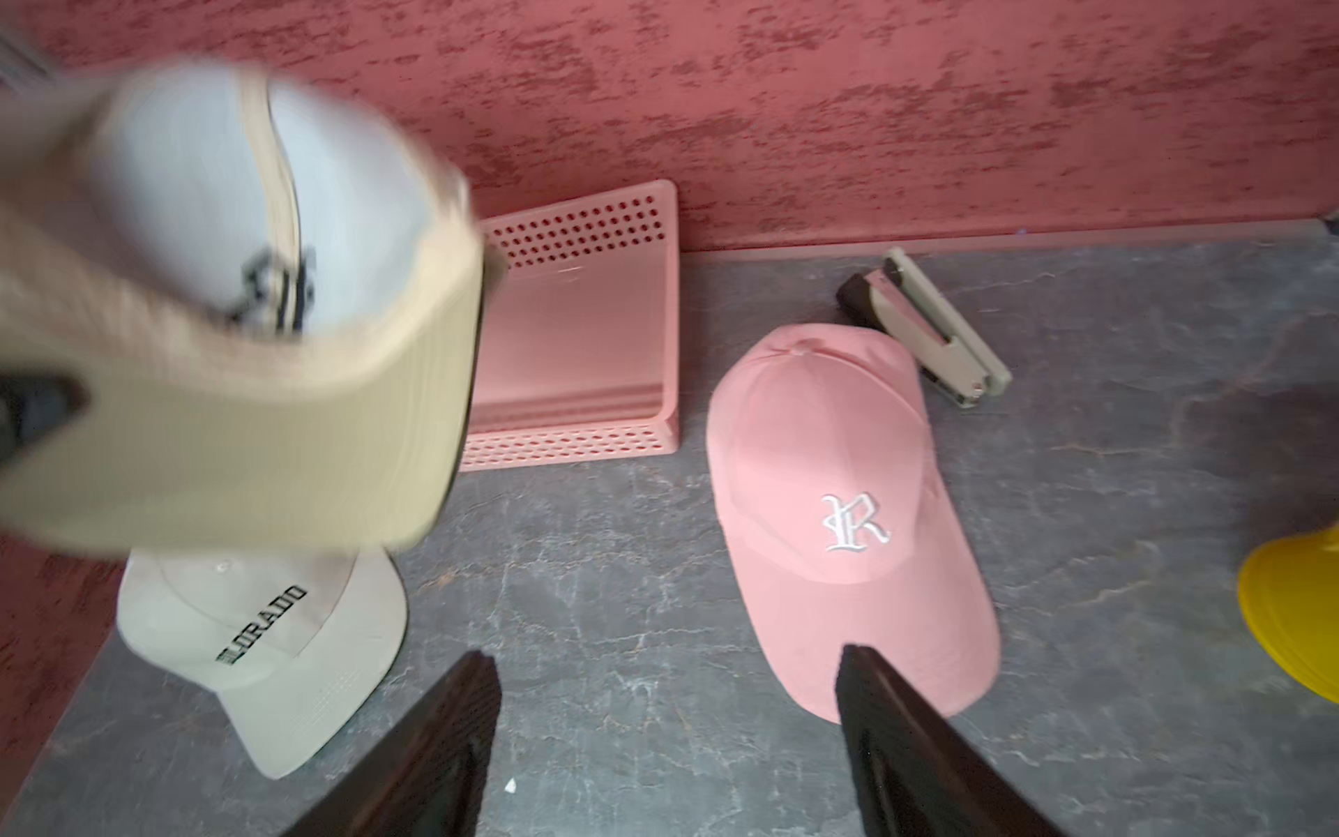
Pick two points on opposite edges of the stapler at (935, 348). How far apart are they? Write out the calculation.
True size ≈ 13.9 cm
Edge pixels: (867, 272), (980, 398)
Apparent size = √((980 - 867)² + (398 - 272)²) = 169 px
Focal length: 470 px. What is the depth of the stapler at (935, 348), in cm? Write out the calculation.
Distance from the camera = focal length × true size / apparent size = 470 × 13.9 / 169 = 38.7 cm
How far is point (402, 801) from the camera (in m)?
0.064
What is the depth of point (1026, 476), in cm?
35.3
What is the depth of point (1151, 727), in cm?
28.0
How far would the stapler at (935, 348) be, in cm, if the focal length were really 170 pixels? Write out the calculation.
Distance from the camera = focal length × true size / apparent size = 170 × 13.9 / 169 = 14.0 cm
